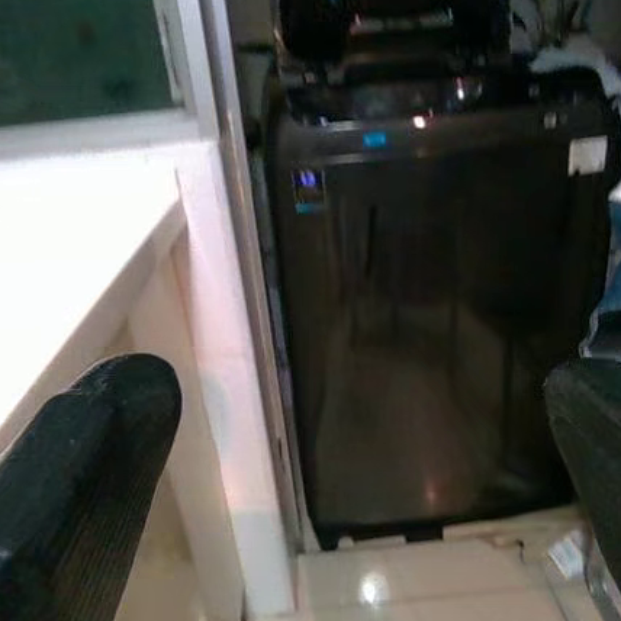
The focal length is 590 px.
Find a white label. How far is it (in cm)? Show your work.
Position in the image: (589, 150)
Edge pixels: (569, 155), (605, 155)
Apparent span = 605 - 569 = 36 px
Real span ≈ 5.2 cm
Distance = focal length · real span / apparent span = 590 · 5.2 / 36 = 85.2 cm
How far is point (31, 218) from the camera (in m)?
0.682
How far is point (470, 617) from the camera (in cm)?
92.1
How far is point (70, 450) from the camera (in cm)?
6.7
